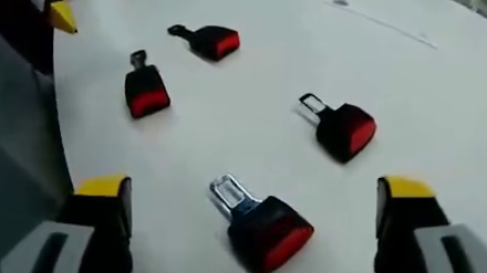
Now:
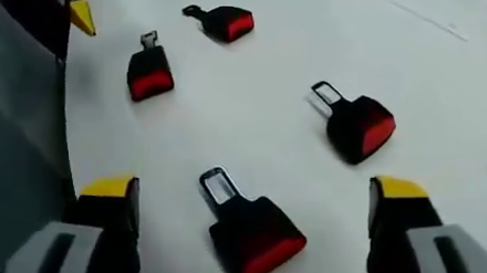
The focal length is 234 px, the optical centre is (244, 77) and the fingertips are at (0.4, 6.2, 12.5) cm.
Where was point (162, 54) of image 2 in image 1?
[155, 73]
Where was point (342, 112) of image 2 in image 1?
[328, 119]
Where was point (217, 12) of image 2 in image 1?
[204, 32]
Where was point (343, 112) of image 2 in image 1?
[329, 119]
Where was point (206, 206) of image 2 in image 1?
[218, 211]
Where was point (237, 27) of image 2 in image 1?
[224, 45]
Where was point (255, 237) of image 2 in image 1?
[270, 232]
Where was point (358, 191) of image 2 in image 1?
[350, 189]
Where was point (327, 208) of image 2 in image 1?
[324, 202]
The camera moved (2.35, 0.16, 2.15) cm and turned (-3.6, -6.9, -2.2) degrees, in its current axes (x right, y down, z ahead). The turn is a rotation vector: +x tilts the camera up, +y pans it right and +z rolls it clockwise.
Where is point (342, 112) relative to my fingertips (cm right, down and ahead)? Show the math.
Same point in image 1: (328, 119)
Lens distortion: small
Corrected for the turn = (328, 119) rotated by (3.6, 6.9, 2.2) degrees = (359, 110)
Parallax in x = 359 − 342 = 17 px
Pixels from centre = 359 − 244 = 115 px
Depth = (focal length × move right − pixels from centre × move ahead) ÷ parallax = (234 × 2.35 − 115 × 2.15) ÷ 17 = (549.9 − 247.25) ÷ 17 = 302.65 ÷ 17 = 17.8 cm
Right of the camera ≈ 8.0 cm
Down from the camera ≈ 2.9 cm
Offset = (right, down, depth) − fingertips = (8.0, 2.9, 17.8) − (0.4, 6.2, 12.5) = (7.6, -3.3, 5.3) cm
Between the fingers? no
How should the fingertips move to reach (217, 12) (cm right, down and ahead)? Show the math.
Same point in image 1: (204, 32)
Lens distortion: small
Corrected for the turn = (204, 32) rotated by (3.6, 6.9, 2.2) degrees = (234, 16)
Parallax in x = 234 − 217 = 17 px
Pixels from centre = 234 − 244 = -10 px
Depth = (focal length × move right − pixels from centre × move ahead) ÷ parallax = (234 × 2.35 − (-10) × 2.15) ÷ 17 = (549.9 − (-21.5)) ÷ 17 = 571.4 ÷ 17 = 33.6 cm
Right of the camera ≈ -4.0 cm
Down from the camera ≈ -9.6 cm
Offset = (right, down, depth) − fingertips = (-4.0, -9.6, 33.6) − (0.4, 6.2, 12.5) = (-4.4, -15.8, 21.1) cm
Between the fingers? no
